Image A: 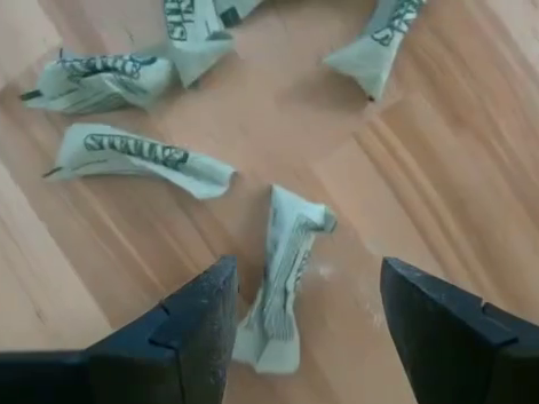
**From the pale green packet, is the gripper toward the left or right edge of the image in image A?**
right

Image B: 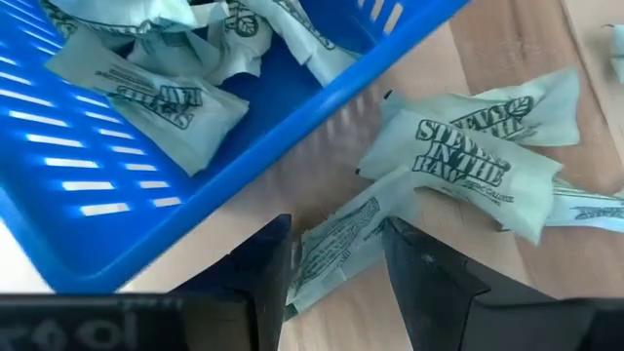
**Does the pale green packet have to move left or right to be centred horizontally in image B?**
left

